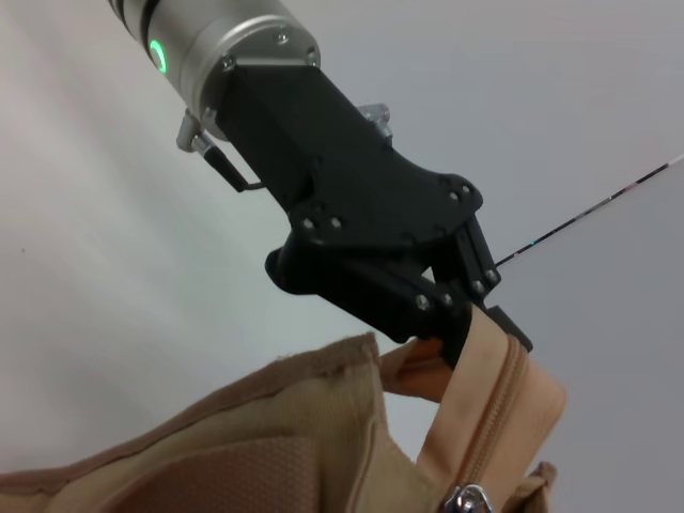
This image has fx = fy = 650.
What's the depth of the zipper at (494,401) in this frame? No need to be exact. ~16 cm.
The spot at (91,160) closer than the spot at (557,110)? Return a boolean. True
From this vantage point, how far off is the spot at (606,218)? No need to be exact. ~66 cm.
